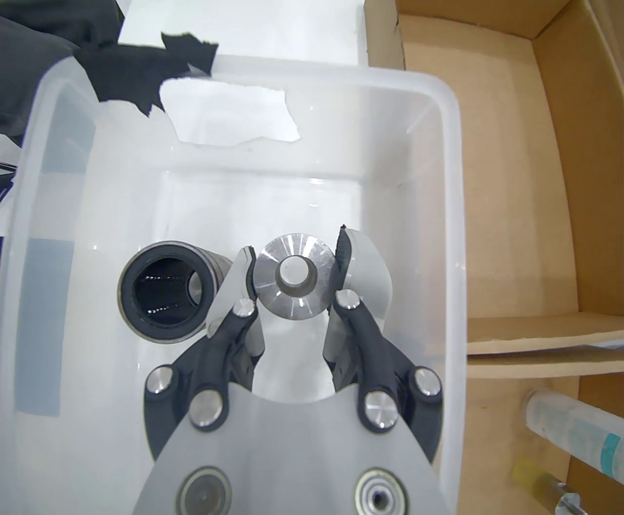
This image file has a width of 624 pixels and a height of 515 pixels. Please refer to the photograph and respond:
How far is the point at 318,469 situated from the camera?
0.154 feet

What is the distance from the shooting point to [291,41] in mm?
216

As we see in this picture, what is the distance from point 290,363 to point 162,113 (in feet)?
0.62

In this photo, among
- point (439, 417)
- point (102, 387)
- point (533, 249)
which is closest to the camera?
point (439, 417)

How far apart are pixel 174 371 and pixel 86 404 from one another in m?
0.16

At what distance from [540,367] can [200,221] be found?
25.0 cm

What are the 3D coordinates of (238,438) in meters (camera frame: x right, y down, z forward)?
(-0.015, 0.044, 0.052)

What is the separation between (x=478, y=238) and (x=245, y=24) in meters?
0.30

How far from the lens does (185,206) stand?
0.19 m

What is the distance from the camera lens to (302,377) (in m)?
0.18

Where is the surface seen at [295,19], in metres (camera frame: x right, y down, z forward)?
(-0.007, -0.229, 0.219)

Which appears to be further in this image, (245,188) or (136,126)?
(245,188)

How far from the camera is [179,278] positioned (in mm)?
150

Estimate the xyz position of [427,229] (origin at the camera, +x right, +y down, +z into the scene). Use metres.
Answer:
(0.061, -0.009, 0.112)

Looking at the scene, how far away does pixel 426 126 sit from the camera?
0.379 feet

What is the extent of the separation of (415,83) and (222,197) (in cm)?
15.4

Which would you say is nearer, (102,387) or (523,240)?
(102,387)

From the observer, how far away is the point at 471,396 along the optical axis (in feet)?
0.59

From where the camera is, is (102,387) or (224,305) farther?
(102,387)

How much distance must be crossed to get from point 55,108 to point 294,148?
126 millimetres

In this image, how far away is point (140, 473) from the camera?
0.16 m

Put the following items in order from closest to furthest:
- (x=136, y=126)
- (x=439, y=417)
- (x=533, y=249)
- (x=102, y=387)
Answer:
(x=439, y=417) < (x=136, y=126) < (x=102, y=387) < (x=533, y=249)

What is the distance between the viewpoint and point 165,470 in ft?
0.15
